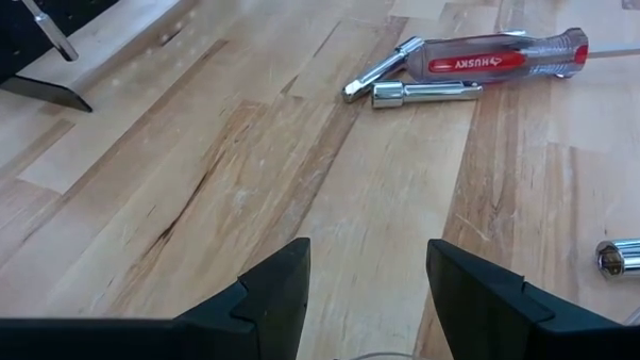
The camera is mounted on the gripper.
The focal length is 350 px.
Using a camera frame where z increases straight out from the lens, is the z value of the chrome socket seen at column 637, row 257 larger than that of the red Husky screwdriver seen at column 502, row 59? no
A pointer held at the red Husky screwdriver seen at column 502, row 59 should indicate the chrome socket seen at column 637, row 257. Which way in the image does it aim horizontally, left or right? right
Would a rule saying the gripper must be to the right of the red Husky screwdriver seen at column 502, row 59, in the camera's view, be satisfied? no
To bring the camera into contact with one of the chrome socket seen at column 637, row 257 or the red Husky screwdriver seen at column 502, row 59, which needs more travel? the red Husky screwdriver
